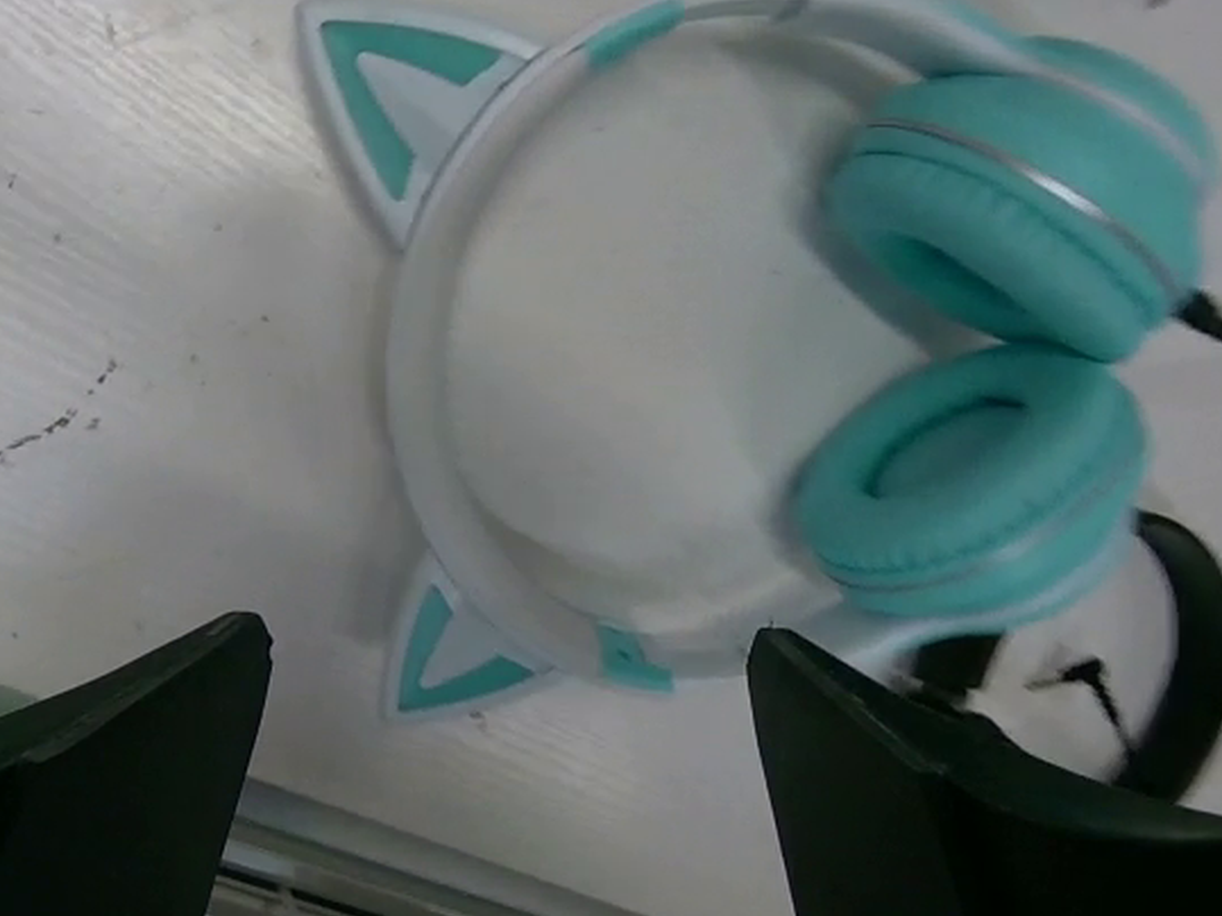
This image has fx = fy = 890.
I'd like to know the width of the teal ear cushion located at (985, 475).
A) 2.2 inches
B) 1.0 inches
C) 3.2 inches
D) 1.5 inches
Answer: C)
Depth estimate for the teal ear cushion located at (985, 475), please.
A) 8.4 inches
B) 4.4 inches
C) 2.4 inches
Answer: A)
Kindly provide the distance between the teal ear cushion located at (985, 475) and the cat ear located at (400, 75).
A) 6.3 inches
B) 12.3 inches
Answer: A)
